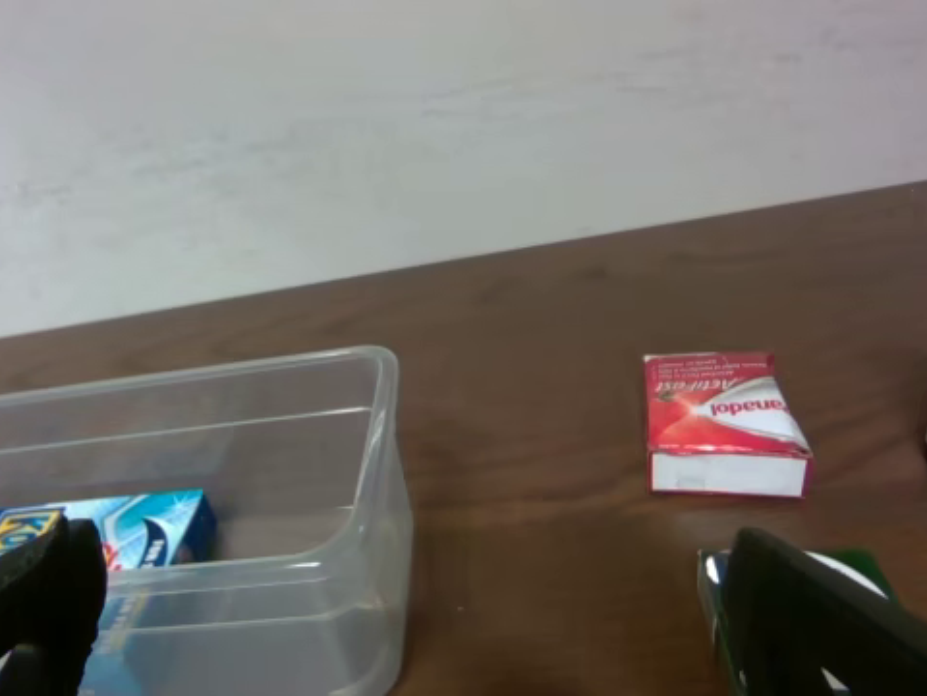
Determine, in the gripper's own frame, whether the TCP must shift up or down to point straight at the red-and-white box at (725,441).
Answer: down
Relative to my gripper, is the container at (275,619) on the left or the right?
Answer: left
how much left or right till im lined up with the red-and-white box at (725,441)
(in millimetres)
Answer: 146 millimetres right
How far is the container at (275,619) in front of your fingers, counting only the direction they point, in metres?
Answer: 0.081 metres
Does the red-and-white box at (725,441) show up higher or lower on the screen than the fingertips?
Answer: higher
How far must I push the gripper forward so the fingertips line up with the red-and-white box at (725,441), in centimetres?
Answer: 17.8 centimetres
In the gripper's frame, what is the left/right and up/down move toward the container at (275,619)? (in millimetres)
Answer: 47 millimetres left; 100 millimetres down
